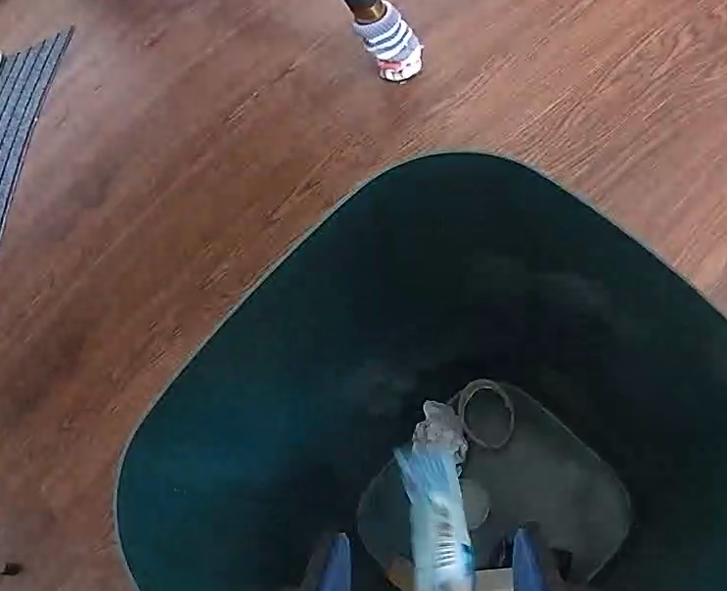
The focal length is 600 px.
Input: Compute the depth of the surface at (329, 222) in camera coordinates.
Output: 231 mm
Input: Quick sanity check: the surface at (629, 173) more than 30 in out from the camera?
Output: No
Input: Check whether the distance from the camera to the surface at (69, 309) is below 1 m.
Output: Yes
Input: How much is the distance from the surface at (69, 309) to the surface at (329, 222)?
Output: 513 mm
